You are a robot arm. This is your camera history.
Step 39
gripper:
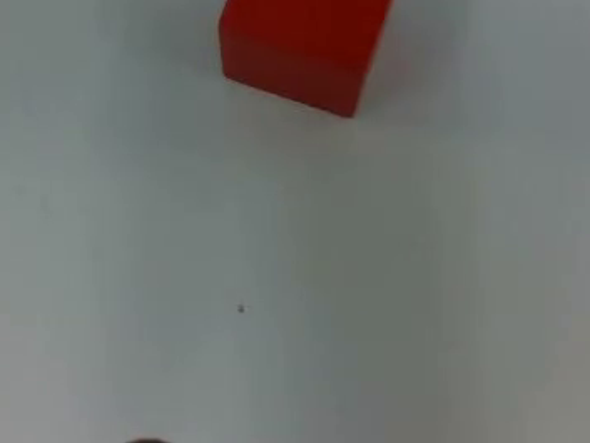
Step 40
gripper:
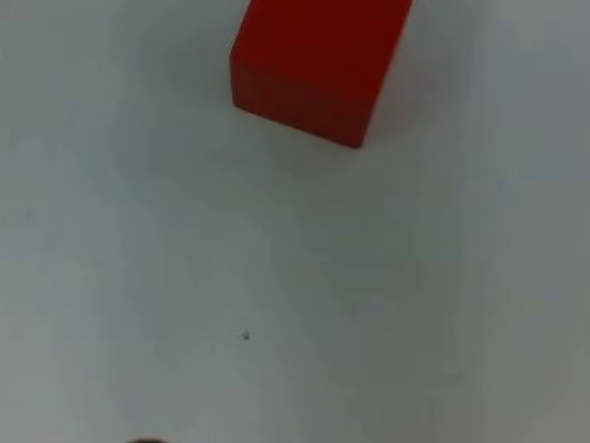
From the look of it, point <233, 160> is 36.9 centimeters from the camera.
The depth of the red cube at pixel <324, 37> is 33.0 centimeters.
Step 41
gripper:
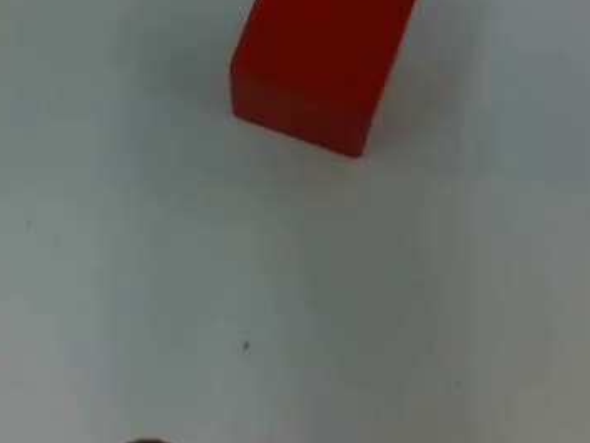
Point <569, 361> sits 35.7 centimeters from the camera.
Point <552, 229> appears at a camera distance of 36.9 centimeters.
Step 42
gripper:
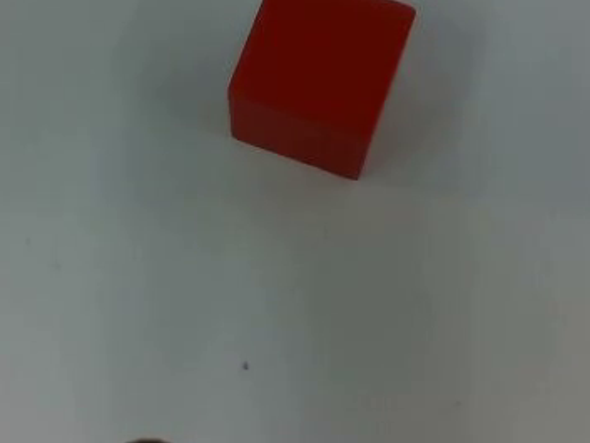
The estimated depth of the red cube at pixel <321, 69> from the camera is 33.2 centimeters.
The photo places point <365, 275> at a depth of 36.3 centimeters.
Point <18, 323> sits 35.4 centimeters from the camera.
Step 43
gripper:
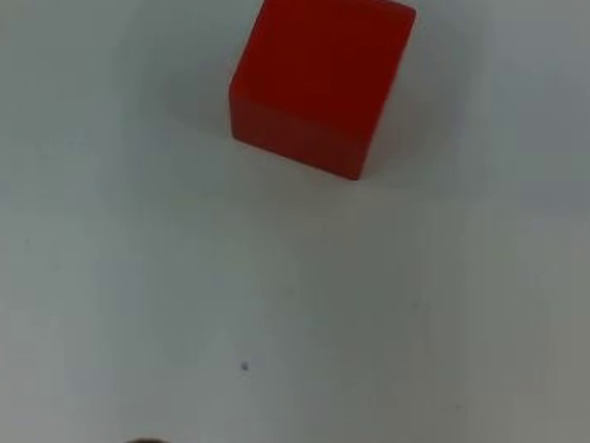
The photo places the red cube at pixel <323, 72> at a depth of 33.2 centimeters.
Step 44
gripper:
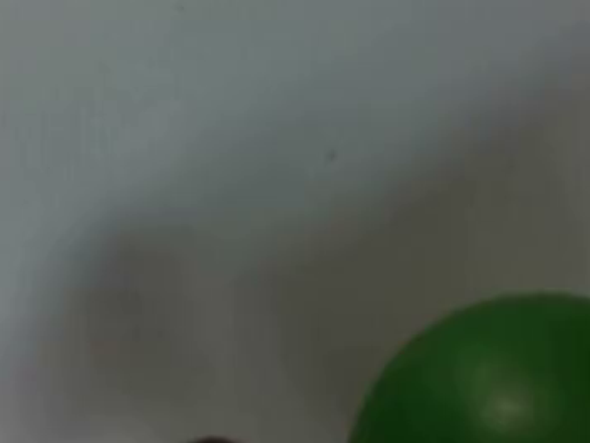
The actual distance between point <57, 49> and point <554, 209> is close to 6.6 centimeters.
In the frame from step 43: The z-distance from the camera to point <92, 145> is 37.4 centimeters.
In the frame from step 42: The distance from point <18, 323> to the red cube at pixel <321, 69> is 13.8 centimeters.
